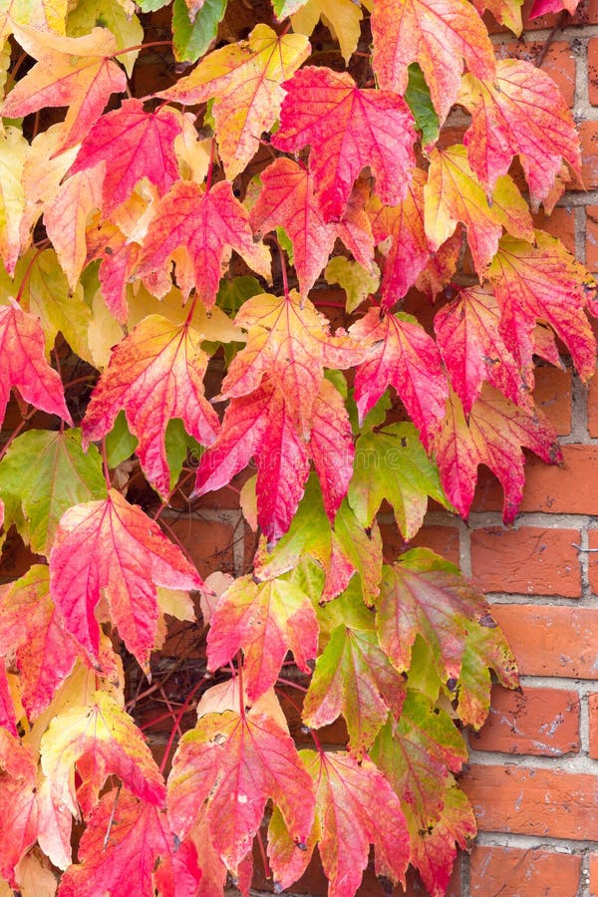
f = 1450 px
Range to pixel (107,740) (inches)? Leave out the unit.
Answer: 47.8
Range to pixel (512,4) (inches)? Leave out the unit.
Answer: 50.9
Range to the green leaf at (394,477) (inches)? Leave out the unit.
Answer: 51.0
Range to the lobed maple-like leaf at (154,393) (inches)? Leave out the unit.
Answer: 47.0
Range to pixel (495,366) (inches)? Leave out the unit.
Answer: 49.3
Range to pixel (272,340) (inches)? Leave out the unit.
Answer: 46.5
